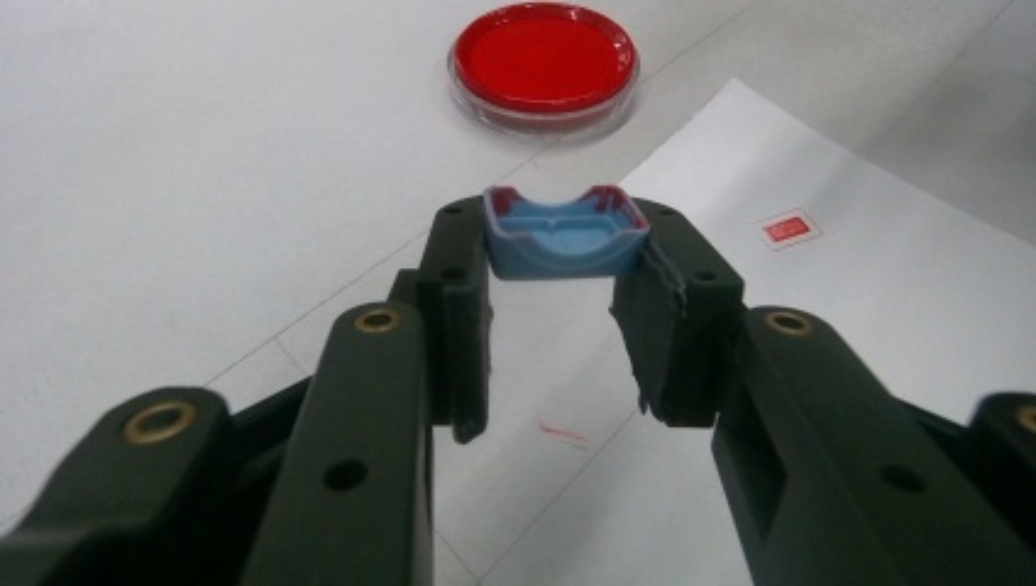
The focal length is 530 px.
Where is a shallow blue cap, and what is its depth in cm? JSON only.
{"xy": [563, 233], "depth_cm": 8.0}
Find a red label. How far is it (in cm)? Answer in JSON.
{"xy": [785, 228], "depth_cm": 18.5}
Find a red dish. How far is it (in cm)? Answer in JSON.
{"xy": [546, 62], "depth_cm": 22.0}
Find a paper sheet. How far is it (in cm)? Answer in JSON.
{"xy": [853, 303], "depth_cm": 16.8}
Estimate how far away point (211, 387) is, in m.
0.152
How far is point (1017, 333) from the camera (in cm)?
16.2
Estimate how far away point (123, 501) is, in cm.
4.4
